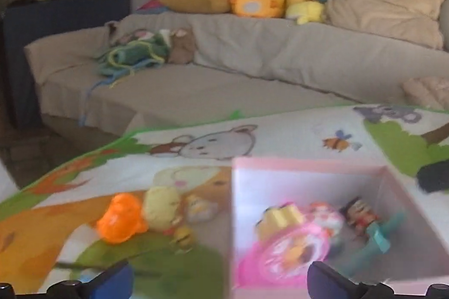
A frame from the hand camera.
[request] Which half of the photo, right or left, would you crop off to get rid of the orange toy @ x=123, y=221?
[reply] left
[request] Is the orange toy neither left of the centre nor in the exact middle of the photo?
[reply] no
